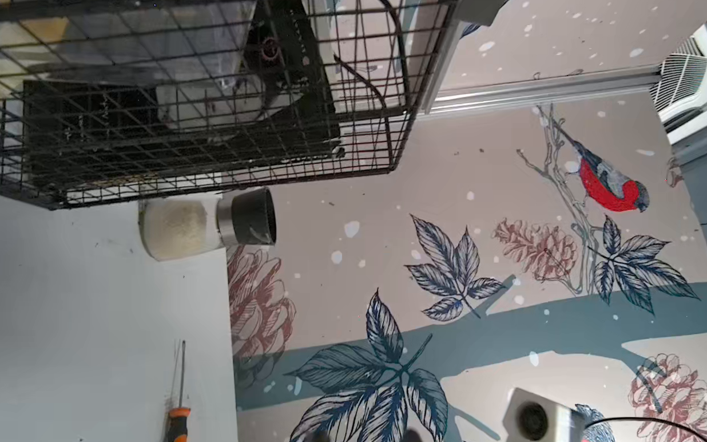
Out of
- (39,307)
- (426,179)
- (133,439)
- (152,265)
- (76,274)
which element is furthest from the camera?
(426,179)

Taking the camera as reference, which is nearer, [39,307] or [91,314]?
[39,307]

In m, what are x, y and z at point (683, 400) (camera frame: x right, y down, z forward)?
(0.617, 0.313, 0.702)

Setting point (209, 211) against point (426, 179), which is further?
point (426, 179)

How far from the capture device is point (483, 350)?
28.52 inches

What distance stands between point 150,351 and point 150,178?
203 mm

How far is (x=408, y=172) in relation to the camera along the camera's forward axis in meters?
0.799

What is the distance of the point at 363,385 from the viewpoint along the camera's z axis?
2.352 ft

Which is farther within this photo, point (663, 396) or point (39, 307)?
point (663, 396)

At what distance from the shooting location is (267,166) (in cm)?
28.0

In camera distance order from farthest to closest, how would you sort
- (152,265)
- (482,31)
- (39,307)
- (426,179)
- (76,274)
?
(426,179) > (482,31) > (152,265) > (76,274) > (39,307)

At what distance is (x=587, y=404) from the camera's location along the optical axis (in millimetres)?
703

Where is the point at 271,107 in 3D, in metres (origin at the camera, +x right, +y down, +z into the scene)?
(-0.058, -0.075, 0.276)

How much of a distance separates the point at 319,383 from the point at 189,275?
1.093 ft

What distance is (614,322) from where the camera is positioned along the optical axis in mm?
730

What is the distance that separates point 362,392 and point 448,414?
16.2 cm

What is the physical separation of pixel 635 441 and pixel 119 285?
866 mm

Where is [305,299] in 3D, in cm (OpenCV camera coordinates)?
(-9.3, 14.2, 74.8)

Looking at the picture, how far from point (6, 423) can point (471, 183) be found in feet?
2.437

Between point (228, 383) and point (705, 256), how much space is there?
92.9cm

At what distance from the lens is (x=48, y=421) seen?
25.5cm

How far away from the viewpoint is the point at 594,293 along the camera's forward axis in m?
0.741

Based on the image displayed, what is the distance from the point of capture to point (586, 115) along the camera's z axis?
2.717ft
